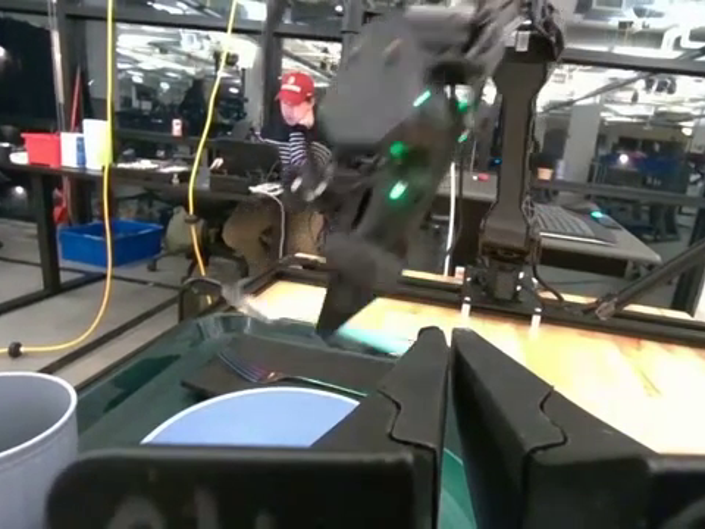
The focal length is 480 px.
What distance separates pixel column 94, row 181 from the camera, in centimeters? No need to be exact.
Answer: 212 centimeters
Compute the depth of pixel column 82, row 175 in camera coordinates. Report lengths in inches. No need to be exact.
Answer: 84 inches
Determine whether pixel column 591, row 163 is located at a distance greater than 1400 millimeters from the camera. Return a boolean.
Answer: true
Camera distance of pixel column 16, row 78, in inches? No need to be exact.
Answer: 143 inches
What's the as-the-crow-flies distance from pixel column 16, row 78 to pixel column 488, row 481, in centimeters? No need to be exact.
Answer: 453 centimeters
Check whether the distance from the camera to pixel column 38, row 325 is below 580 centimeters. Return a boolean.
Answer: true
